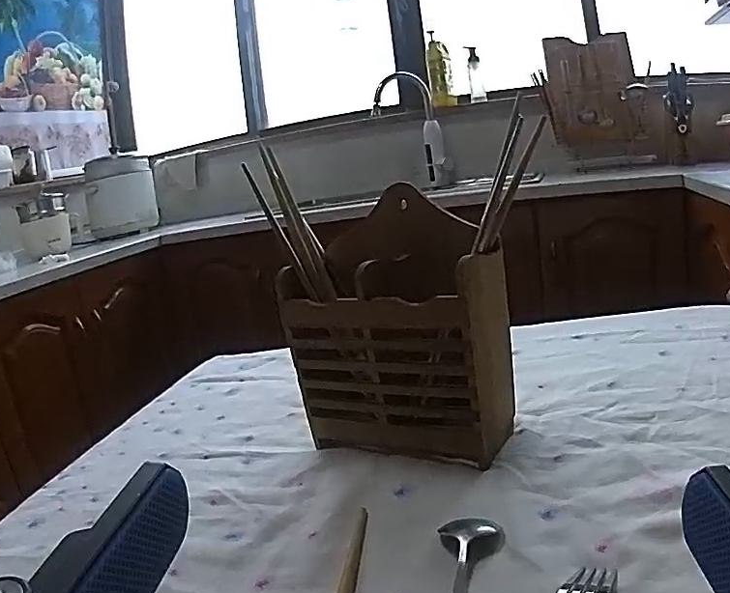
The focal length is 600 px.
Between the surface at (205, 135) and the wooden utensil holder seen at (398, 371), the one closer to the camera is the wooden utensil holder seen at (398, 371).
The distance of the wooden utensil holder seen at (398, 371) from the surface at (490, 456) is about 0.08 m.
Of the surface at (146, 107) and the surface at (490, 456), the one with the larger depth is the surface at (146, 107).
